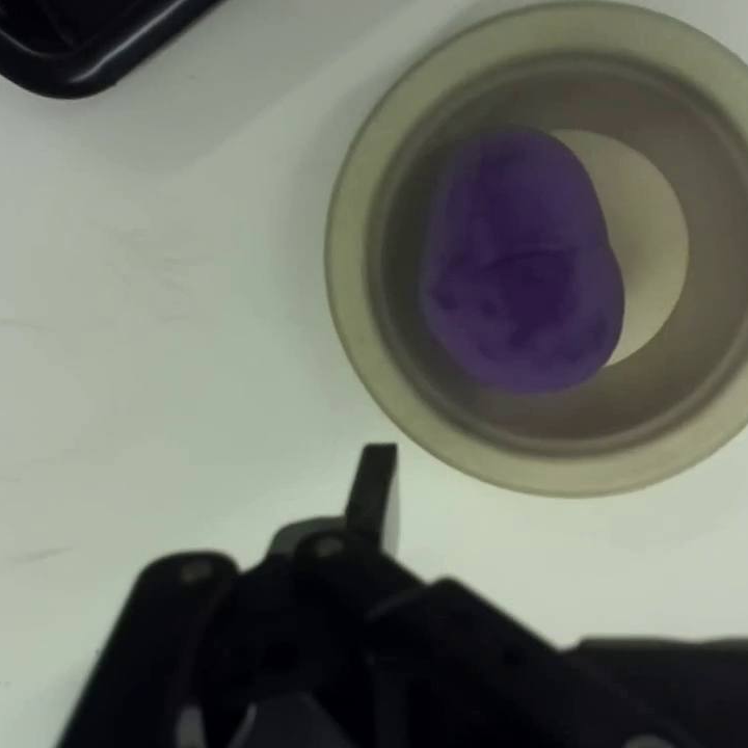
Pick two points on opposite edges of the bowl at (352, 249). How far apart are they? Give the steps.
Physical size ≈ 15.6 cm
Opposite edges: (406, 435), (744, 63)
Apparent size = √((744 - 406)² + (435 - 63)²) = 503 px
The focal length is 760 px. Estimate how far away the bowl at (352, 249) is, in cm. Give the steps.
Depth = focal length · physical size / apparent size = 760 · 15.6 / 503 = 23.6 cm
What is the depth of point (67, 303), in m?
0.31
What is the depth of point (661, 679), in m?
0.09
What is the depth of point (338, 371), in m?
0.30
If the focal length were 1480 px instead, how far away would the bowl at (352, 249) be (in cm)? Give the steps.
Depth = focal length · physical size / apparent size = 1480 · 15.6 / 503 = 45.9 cm
